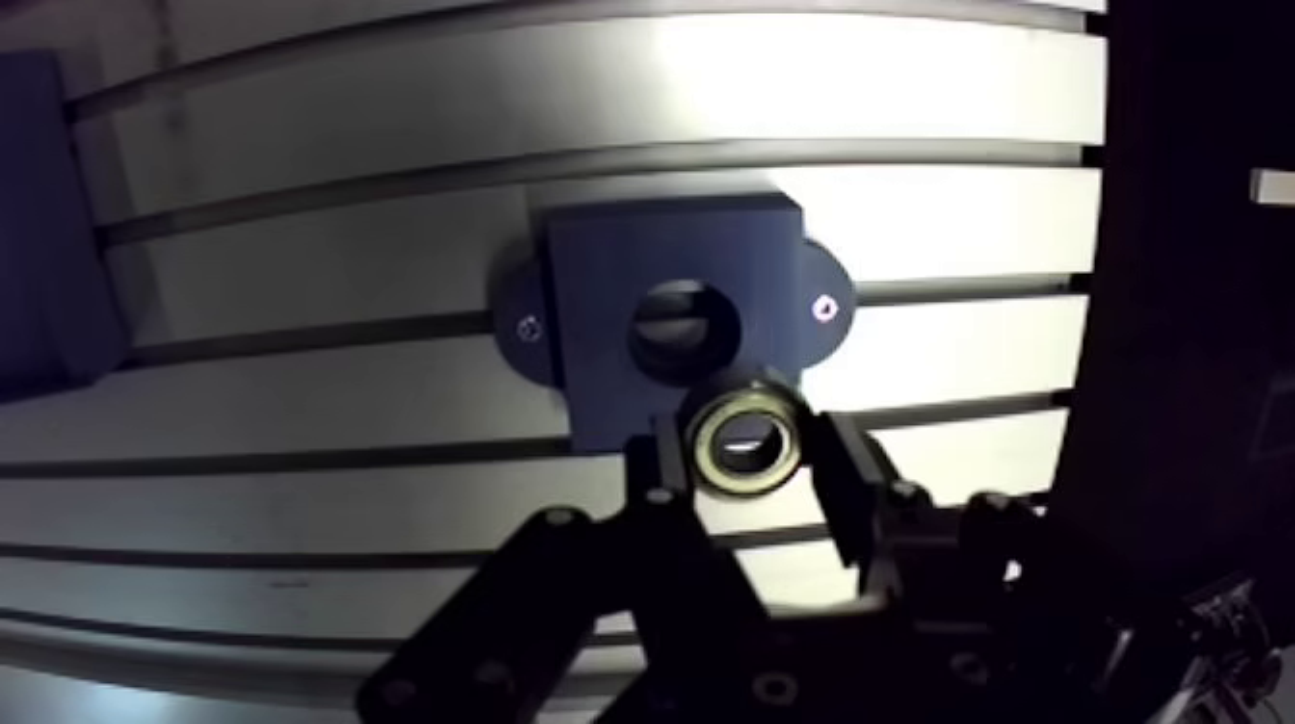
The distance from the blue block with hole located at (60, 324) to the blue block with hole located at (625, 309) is 20 centimetres.
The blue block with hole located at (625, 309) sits 22 centimetres from the camera.
